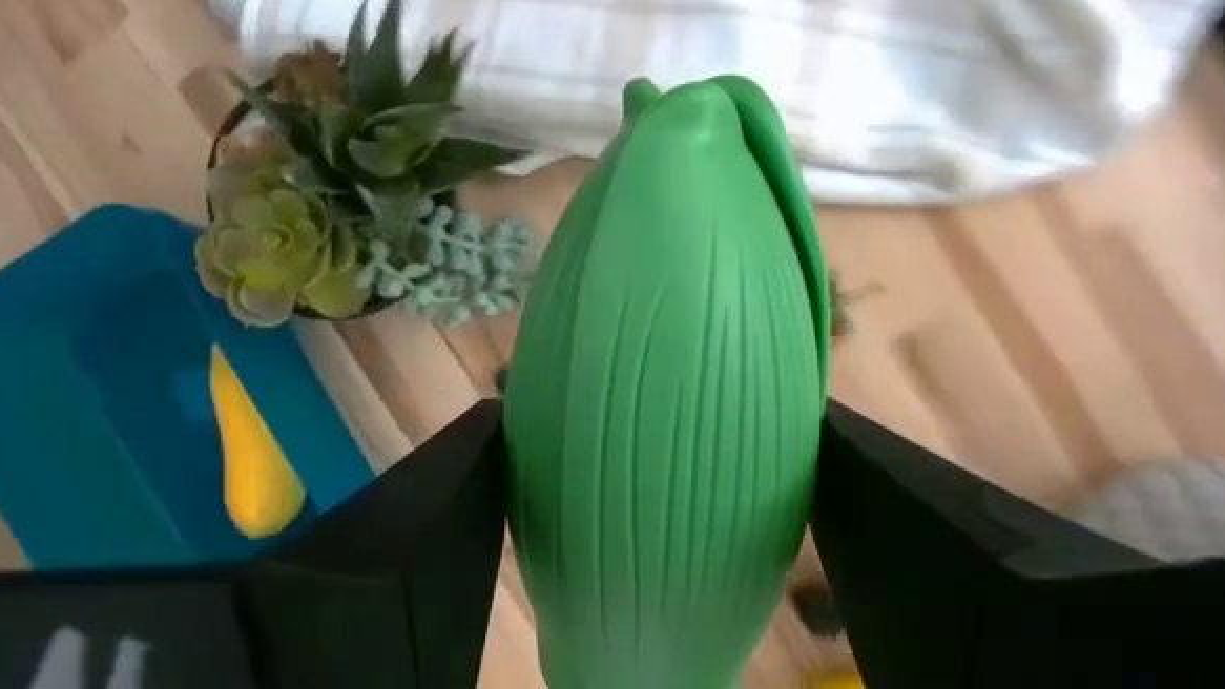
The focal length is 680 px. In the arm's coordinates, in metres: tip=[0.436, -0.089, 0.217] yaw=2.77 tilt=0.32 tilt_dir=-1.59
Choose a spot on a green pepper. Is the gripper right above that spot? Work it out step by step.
Green pepper: pixel (669, 374)
Where the gripper would land: (665, 430)
Gap right in the image ≈ 0.001 m
Gap up in the image ≈ 0.013 m
Image right, in the arm's axes = (cos(yaw), sin(yaw)) = (cos(2.77), sin(2.77)) = (-0.932, 0.363)
Image up, in the arm's axes = (-sin(yaw), cos(yaw)) = (-0.363, -0.932)
Move = gap right × image right + gap up × image up = 0.001 × (-0.932, 0.363) + 0.013 × (-0.363, -0.932) = (-0.006, -0.012) m
New position = tip + move = (0.436, -0.089) + (-0.006, -0.012) = (0.430, -0.101) m
Length of the move = √((-0.006)² + (-0.012)²) = 0.013 m
Lined up (within 0.02 m)? 0.013 < 0.02, so yes
